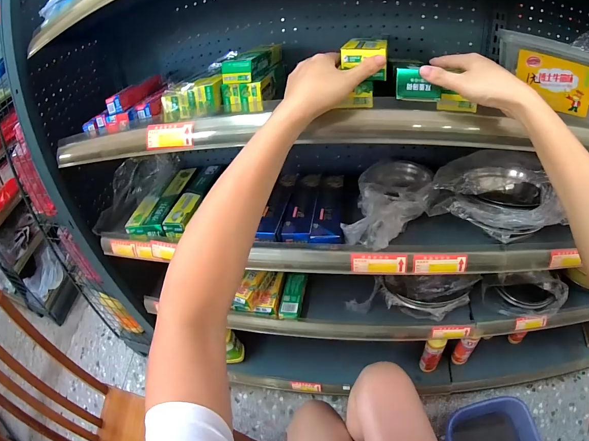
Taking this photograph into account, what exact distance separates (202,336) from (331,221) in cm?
35.6

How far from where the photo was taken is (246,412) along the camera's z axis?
3.168ft

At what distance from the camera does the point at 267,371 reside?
977mm

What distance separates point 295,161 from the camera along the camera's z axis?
0.718 meters

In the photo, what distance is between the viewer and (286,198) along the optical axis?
625 mm

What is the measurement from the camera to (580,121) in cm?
32.5

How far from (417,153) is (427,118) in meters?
0.235

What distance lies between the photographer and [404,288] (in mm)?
688

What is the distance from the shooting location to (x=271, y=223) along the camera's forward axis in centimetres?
58.2

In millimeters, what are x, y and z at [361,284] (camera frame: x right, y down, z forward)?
(159, 155, 738)

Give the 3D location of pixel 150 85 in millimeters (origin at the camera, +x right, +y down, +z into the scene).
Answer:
(-324, -274, 572)

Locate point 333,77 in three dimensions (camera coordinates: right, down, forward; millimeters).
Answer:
(35, -152, 308)

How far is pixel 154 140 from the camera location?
45.6 centimetres

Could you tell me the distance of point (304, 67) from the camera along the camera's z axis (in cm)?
33.0

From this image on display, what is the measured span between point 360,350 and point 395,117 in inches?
27.89

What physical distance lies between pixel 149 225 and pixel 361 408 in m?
0.596
